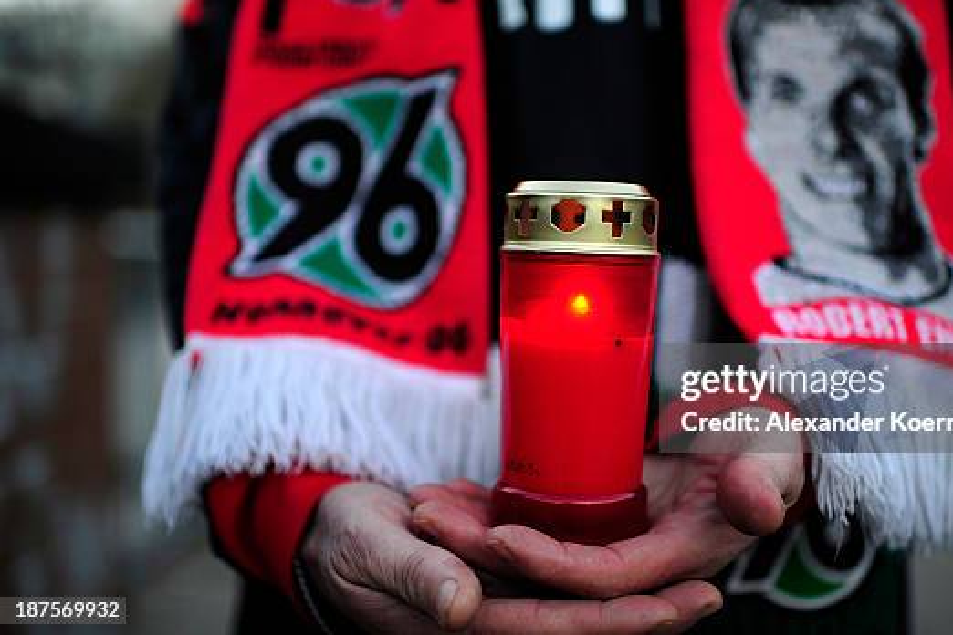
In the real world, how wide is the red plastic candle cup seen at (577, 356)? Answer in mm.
57 millimetres.
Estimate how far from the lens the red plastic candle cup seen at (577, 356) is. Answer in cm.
54.2 centimetres.
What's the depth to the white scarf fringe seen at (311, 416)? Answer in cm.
63.4 centimetres.
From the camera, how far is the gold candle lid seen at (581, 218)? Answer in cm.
52.9 centimetres.
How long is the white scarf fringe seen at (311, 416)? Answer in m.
0.154 metres.
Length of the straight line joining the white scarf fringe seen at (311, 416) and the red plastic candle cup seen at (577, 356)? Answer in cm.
15.2 centimetres.
